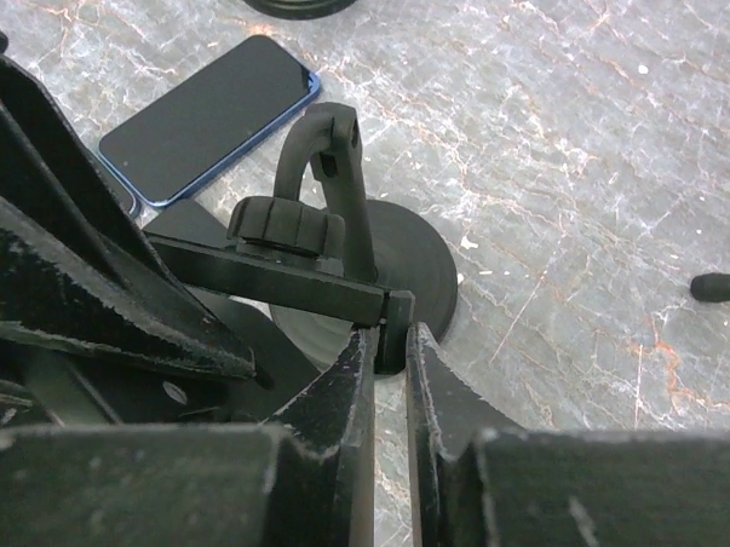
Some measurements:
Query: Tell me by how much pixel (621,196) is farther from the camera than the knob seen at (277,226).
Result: 19.7 centimetres
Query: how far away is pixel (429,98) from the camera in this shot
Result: 37.5 centimetres
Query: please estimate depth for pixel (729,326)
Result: 30.7 centimetres
